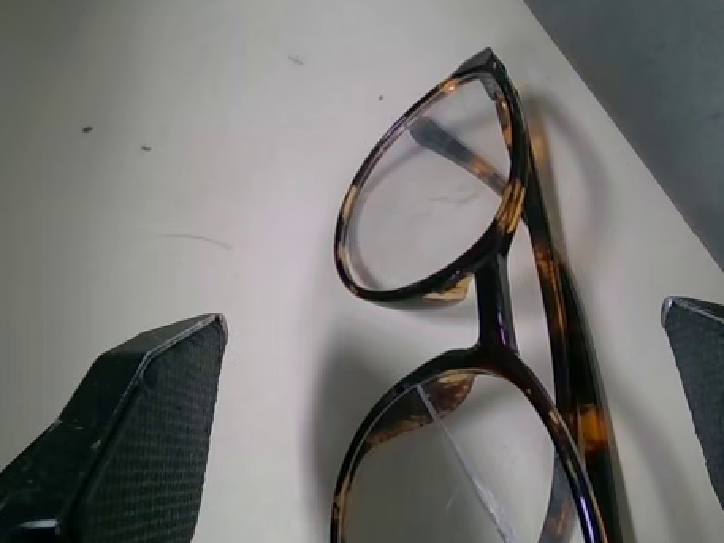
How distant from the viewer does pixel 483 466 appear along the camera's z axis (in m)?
0.115

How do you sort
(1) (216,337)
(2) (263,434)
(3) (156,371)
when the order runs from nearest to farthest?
(3) (156,371), (1) (216,337), (2) (263,434)

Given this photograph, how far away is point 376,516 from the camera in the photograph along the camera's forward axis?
114 mm

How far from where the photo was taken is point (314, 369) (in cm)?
13.5

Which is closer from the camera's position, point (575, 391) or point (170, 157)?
point (575, 391)

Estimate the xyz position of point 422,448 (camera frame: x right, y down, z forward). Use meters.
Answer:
(0.011, 0.034, 0.119)

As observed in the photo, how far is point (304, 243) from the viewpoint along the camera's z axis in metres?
0.154

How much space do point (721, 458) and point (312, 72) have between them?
0.146 metres

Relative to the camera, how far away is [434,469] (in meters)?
0.117

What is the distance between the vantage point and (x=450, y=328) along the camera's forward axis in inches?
5.22

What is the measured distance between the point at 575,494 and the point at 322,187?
0.313 ft

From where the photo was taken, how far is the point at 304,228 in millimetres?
157

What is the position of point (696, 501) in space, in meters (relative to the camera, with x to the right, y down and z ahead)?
(0.057, 0.039, 0.104)

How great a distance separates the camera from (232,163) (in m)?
0.174

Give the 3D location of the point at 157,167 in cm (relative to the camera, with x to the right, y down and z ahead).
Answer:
(-5.7, -2.9, 18.0)

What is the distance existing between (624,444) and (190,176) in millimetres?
127

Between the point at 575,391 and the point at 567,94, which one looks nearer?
the point at 575,391

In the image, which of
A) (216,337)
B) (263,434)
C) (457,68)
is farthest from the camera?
(457,68)

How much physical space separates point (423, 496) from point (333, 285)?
52mm

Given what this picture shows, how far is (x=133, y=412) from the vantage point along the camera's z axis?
68 millimetres

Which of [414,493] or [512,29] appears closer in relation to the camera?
[414,493]

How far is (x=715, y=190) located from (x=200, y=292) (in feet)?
0.372

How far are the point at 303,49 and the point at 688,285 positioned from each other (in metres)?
0.128
